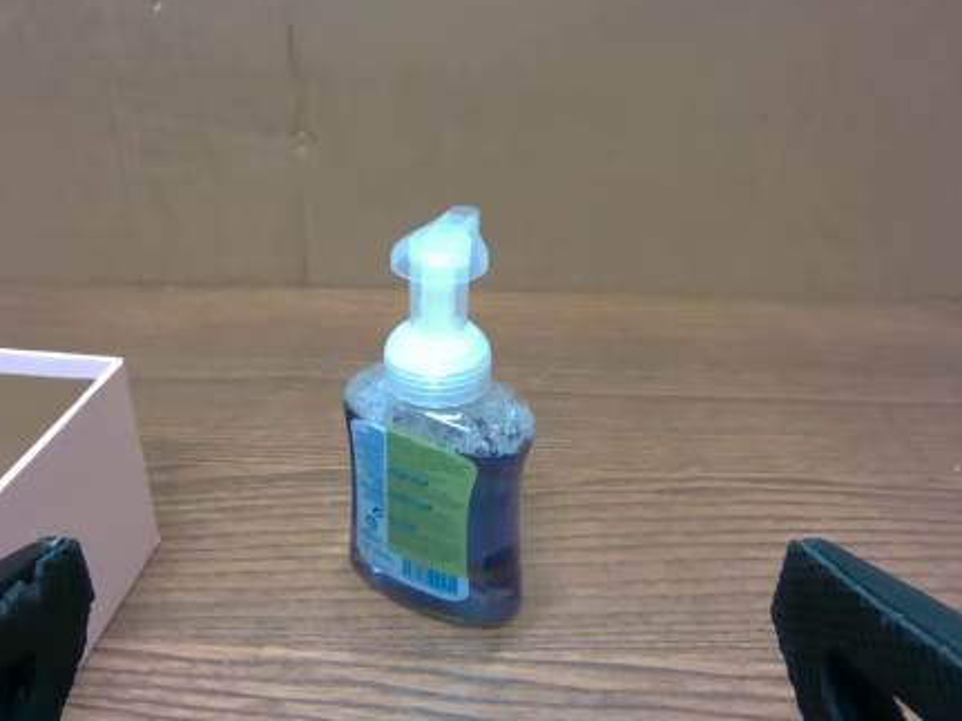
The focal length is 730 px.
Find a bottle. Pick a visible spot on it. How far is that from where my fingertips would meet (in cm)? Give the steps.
Where the fingertips would meet: pixel (420, 582), depth ~ 9.5 cm
Bottle: pixel (440, 423), depth ~ 27.6 cm
Forward = object depth - fingertip depth = 27.6 - 9.5 = 18.1 cm
Right of the fingertips ~ 0.7 cm
Down from the fingertips ~ 0.6 cm
Straight-line distance = sqrt(forward**2 + right**2 + down**2) = sqrt(18.1**2 + 0.7**2 + 0.6**2) = 18.1 cm
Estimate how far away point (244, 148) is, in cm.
58.7
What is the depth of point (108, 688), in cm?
28.3
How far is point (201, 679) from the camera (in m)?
0.287
